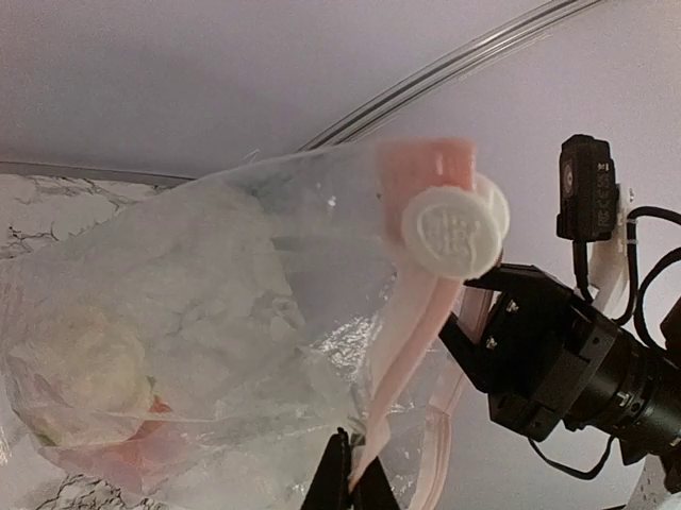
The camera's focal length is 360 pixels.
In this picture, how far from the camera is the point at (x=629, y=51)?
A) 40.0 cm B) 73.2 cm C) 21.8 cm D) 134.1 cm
A) 40.0 cm

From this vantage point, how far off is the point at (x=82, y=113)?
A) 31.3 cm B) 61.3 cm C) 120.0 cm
A) 31.3 cm

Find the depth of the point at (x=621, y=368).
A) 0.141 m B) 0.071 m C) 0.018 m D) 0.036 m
A) 0.141 m

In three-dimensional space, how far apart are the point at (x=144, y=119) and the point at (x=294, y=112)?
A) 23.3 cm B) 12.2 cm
A) 23.3 cm

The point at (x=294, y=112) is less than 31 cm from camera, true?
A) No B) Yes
A) No

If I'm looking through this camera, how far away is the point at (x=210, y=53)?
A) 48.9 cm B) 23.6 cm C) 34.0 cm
C) 34.0 cm

